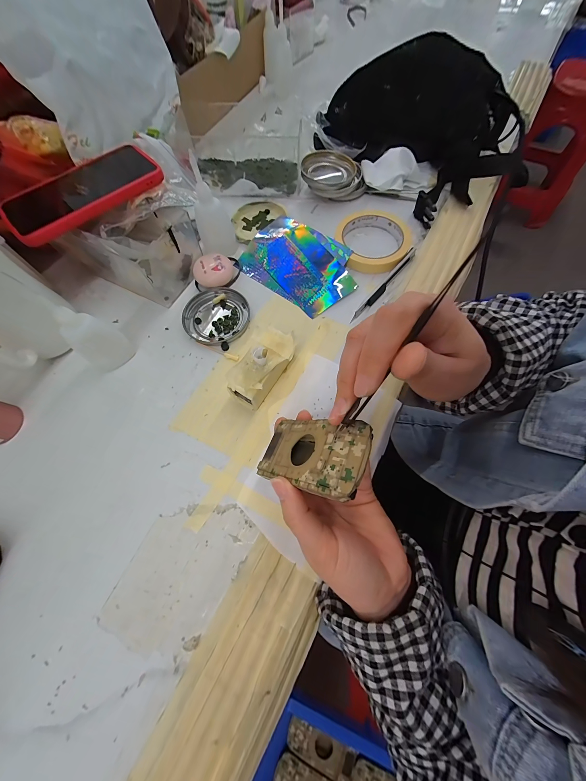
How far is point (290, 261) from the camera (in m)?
0.334
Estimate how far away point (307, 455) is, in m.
0.183
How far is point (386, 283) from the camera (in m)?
0.323
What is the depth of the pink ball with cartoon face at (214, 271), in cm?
33.6
